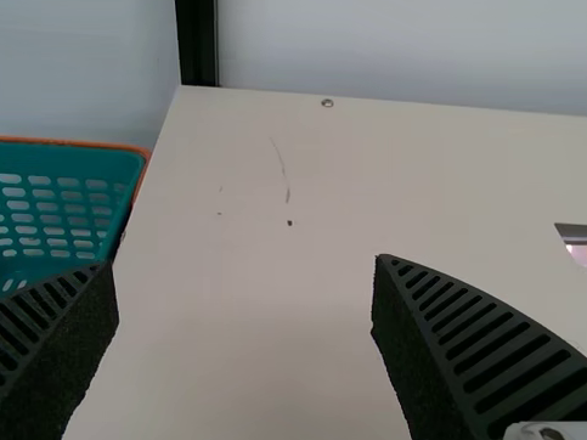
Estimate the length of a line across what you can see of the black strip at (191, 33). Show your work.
Real size ≈ 4.1 cm
Edges: (177, 34), (216, 33)
Apparent size = √((216 - 177)² + (34 - 33)²) = 39 px
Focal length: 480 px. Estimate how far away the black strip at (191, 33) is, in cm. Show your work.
Depth = focal length · real size / apparent size = 480 · 4.1 / 39 = 50.5 cm
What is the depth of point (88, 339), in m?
0.119
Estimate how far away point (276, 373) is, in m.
0.293
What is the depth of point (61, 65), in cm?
57.1
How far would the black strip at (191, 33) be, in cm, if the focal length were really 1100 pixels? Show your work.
Depth = focal length · real size / apparent size = 1100 · 4.1 / 39 = 115.6 cm
